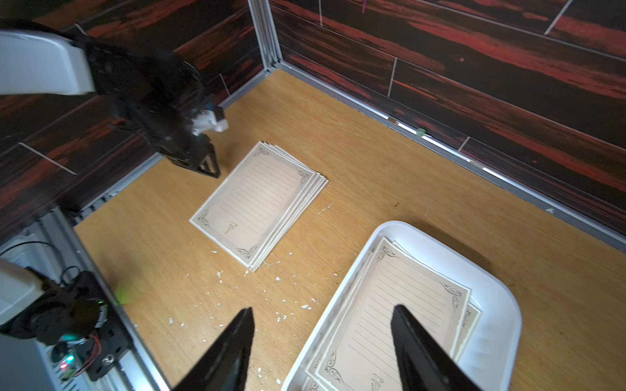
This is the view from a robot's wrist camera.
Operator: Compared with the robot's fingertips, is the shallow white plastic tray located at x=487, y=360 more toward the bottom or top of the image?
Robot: Bottom
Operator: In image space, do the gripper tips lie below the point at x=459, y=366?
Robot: No
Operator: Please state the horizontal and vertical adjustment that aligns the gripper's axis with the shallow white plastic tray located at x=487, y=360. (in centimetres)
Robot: Right: 25.8 centimetres / down: 27.2 centimetres
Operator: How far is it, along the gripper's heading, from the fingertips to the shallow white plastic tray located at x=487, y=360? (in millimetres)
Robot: 131 millimetres
